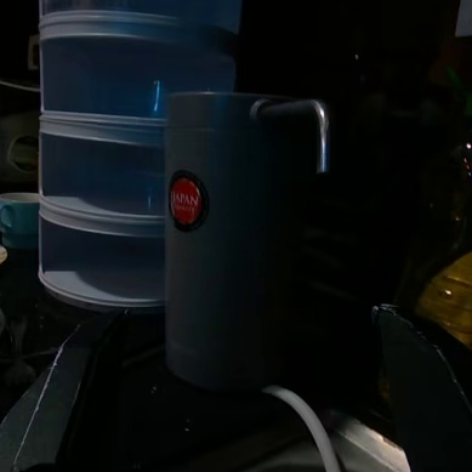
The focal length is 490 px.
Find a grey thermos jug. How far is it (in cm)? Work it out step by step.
Location: (244, 154)
Opposite edges: (247, 95), (247, 388)
Size in the image = 388 − 95 = 293 px
True size ≈ 23.2 cm
Distance from the camera = focal length × true size ÷ size in the image = 490 × 23.2 ÷ 293 = 38.8 cm
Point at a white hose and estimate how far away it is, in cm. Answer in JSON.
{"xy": [303, 409], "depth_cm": 39.3}
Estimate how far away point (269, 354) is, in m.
0.407
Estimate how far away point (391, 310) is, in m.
0.104
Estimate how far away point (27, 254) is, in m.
0.691
